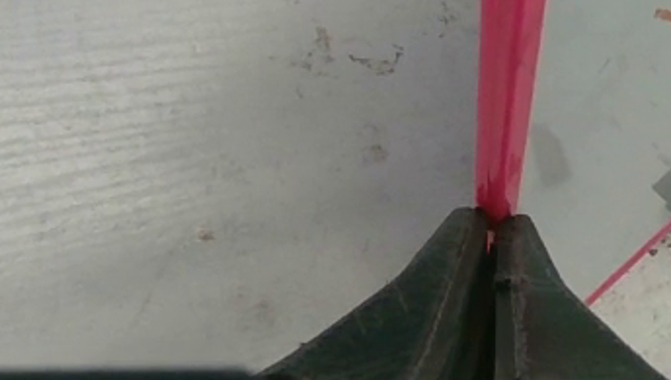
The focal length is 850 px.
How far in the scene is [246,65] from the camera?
0.29 m

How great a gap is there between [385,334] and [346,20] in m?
0.22

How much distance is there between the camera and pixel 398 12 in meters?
0.30

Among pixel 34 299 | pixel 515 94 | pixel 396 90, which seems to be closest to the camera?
pixel 515 94

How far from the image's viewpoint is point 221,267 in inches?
11.34

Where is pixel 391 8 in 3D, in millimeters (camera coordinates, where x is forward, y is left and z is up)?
(302, -20, 65)

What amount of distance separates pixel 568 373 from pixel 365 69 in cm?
23.1

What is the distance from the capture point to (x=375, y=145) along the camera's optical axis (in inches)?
11.81

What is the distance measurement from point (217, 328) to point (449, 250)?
17.8 cm

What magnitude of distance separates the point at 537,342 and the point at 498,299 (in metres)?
0.02

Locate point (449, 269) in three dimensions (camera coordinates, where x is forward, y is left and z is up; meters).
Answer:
(0.111, -0.015, -0.010)

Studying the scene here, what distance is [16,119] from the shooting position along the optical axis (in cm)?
27.6

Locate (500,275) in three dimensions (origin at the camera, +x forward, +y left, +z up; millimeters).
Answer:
(116, -23, -12)

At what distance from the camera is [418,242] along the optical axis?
11.92 inches

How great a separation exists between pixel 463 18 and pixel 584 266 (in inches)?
4.32

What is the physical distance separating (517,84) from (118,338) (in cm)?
22.7

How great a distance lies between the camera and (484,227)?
0.435 ft

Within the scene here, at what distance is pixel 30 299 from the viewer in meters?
0.28

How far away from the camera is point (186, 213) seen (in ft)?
0.94

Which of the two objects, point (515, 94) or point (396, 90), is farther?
point (396, 90)

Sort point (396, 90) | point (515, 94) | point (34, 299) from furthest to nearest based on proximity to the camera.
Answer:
point (396, 90)
point (34, 299)
point (515, 94)

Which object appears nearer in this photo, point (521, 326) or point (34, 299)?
point (521, 326)

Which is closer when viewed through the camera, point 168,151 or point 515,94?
point 515,94
